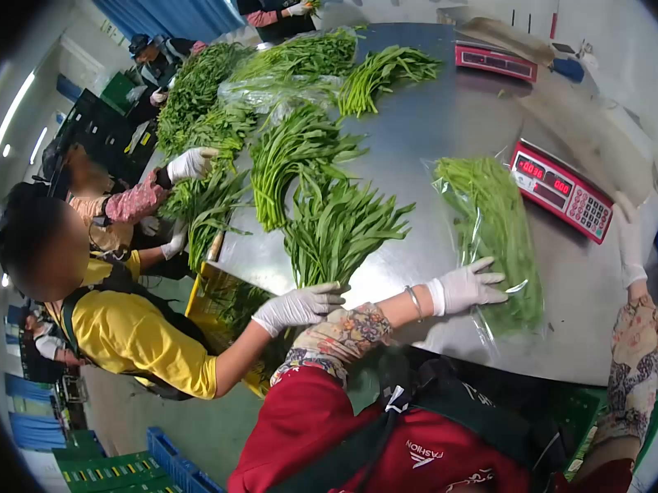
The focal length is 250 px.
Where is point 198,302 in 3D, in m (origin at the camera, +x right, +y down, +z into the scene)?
(-0.618, 0.260, 1.051)

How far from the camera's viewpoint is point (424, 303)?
13.85 inches

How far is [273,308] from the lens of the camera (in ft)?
1.53

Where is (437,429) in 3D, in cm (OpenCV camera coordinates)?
(10.2, 17.9, 18.0)

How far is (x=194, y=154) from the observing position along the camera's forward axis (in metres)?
0.56

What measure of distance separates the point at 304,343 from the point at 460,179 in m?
0.44

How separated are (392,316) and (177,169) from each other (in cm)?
62.0

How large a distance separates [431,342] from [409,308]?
14.9cm

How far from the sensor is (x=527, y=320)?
348 mm

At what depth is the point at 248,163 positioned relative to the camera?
2.561ft

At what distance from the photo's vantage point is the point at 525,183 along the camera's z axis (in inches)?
16.13

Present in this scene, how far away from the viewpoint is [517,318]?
1.175ft

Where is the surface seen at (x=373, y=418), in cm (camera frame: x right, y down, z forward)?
(4.0, 16.4, 19.7)

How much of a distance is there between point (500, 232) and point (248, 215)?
0.64 meters

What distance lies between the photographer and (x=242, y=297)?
1.18 m

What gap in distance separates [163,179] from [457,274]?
2.397 ft

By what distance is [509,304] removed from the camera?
1.180 ft

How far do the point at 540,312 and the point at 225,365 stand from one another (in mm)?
611
